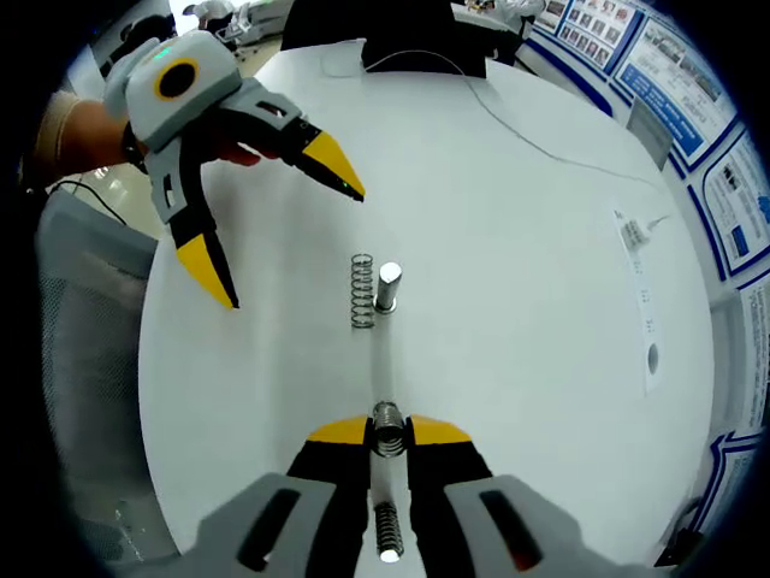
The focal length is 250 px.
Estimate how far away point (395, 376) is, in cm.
16.9
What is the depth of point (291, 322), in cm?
17.4
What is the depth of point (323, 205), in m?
0.204
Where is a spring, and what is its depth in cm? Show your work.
Pixel: (362, 279)
Edge pixels: (362, 253), (362, 328)
Size in pixels = 328 − 253 = 75 px
Physical size ≈ 5.7 cm
Depth = focal length × physical size ÷ size in pixels = 250 × 5.7 ÷ 75 = 19.0 cm
